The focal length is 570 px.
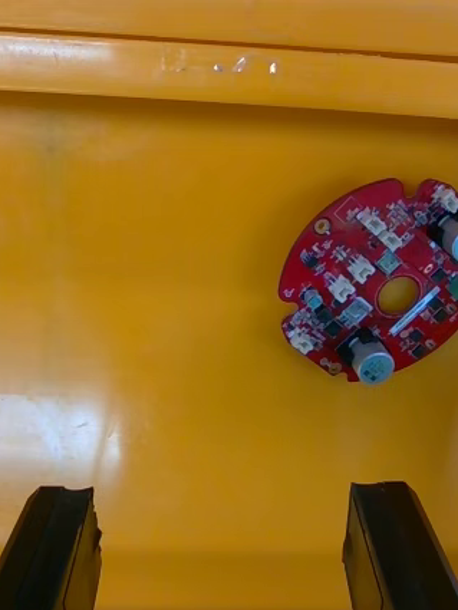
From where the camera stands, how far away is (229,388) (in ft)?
0.87

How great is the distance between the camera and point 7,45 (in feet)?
0.46

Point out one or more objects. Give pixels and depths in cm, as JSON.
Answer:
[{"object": "board", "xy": [385, 279], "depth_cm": 23.2}]

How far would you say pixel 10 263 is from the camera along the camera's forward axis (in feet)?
0.77

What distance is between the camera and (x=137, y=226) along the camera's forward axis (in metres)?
0.23

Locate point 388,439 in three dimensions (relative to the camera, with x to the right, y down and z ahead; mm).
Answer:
(77, 65, 281)

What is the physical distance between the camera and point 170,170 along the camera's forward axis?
220mm

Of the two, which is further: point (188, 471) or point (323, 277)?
point (188, 471)

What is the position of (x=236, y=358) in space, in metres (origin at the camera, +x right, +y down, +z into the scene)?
(0.003, 0.023, 0.258)

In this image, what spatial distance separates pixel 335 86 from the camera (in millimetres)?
149

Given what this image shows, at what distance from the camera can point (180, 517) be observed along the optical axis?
29.4 cm

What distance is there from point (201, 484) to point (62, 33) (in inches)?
8.55

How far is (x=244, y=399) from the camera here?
267 millimetres

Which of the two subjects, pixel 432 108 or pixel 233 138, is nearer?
pixel 432 108

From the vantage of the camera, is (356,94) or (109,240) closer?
(356,94)

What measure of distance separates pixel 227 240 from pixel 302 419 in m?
0.10

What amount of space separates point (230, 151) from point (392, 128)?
0.07 metres

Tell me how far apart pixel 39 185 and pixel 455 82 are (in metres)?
0.16
